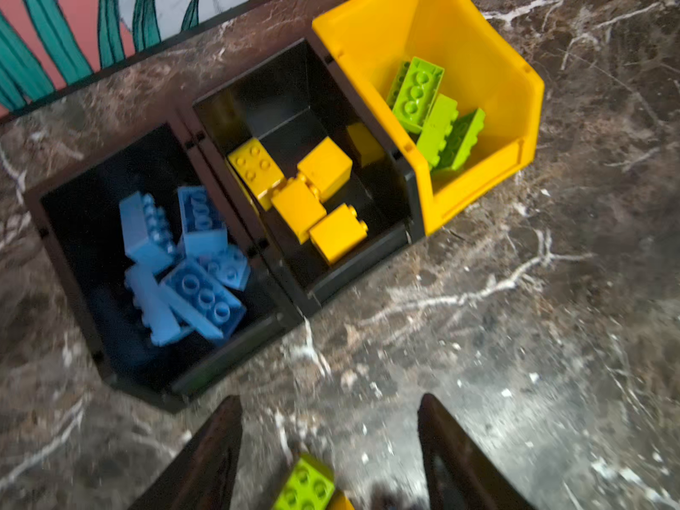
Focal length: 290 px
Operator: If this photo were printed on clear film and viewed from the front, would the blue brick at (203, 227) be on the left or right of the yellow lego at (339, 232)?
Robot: Left.
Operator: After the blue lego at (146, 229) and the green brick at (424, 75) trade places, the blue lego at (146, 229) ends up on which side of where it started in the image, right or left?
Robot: Right.
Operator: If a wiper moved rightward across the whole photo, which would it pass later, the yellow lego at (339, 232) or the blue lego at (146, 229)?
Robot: The yellow lego.
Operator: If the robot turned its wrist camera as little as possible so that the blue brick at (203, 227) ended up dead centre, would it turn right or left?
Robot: Left.
